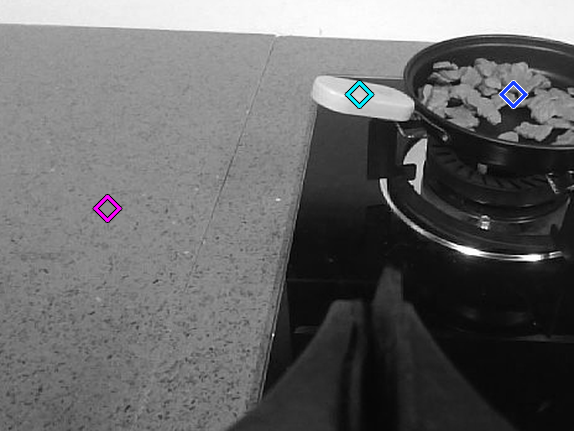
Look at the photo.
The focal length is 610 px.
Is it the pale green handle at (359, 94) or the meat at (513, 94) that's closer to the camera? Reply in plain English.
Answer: It looks like the pale green handle is nearer.
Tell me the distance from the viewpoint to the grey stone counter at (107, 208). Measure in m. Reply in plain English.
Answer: Its depth is about 0.435 meters.
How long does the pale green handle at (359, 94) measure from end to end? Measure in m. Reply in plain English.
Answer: around 0.060 meters
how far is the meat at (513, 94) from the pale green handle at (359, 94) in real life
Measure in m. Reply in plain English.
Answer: About 0.160 meters apart.
